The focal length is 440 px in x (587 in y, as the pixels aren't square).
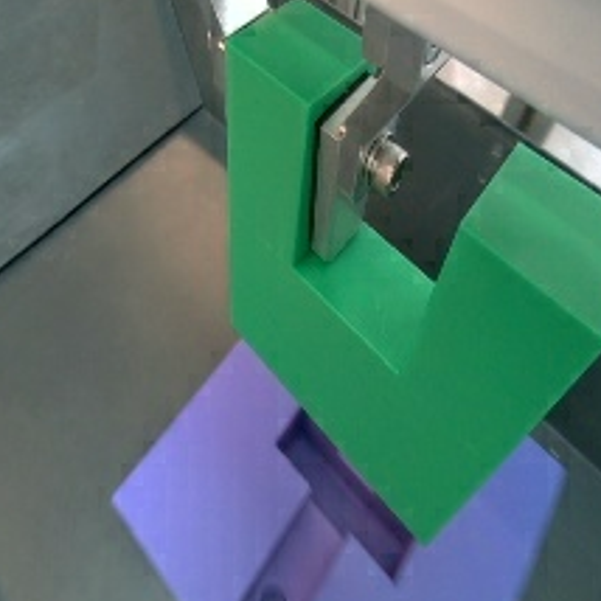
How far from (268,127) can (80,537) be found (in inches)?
12.46

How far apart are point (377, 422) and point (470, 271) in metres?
0.062

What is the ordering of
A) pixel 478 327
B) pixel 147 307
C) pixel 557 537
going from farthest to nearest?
pixel 147 307 > pixel 557 537 > pixel 478 327

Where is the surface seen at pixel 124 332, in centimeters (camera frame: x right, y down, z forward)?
(-16.6, 2.3, 40.3)

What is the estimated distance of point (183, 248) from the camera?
0.448 m

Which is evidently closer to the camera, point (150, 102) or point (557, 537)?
point (557, 537)

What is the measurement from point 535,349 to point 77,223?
18.17 inches

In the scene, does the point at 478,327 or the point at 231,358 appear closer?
the point at 478,327

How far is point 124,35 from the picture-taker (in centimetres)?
47.8

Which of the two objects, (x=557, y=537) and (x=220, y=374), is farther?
(x=557, y=537)

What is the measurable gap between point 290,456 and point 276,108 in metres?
0.273

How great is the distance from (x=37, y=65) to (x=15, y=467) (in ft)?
0.983

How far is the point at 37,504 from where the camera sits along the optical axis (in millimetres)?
335

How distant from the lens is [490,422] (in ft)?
0.372

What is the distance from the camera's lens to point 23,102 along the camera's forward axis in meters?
0.420

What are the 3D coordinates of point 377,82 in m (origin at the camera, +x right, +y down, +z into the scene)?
(0.019, -0.040, 0.108)

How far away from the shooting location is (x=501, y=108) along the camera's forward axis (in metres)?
0.353

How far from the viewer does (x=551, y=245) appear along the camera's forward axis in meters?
0.092

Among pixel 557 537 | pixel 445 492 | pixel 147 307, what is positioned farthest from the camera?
pixel 147 307

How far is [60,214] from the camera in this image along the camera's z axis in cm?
44.4

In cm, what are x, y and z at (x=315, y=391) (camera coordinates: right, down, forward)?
(0.6, 2.5, 16.6)

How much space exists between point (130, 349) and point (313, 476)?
0.187 metres

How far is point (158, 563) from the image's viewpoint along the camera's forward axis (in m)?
0.279
